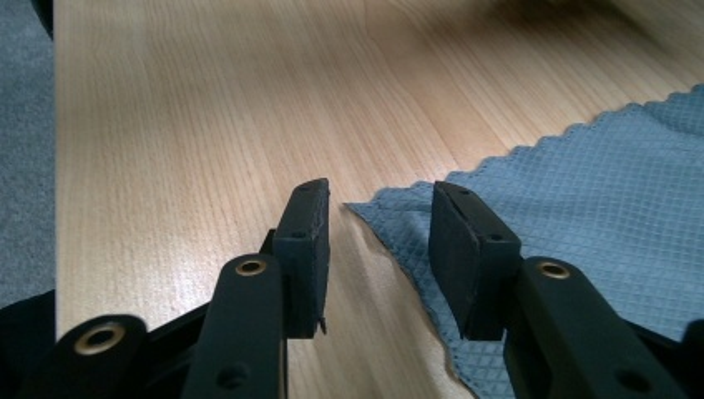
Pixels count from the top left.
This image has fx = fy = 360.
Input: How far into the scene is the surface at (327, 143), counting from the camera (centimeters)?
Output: 13.0
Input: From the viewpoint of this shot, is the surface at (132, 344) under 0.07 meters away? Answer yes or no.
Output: yes
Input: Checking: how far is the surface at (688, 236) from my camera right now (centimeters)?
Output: 11.8
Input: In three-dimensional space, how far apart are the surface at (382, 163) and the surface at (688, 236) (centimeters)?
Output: 10.4
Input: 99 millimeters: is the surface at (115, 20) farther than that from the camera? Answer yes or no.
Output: yes
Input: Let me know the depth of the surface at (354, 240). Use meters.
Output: 0.113
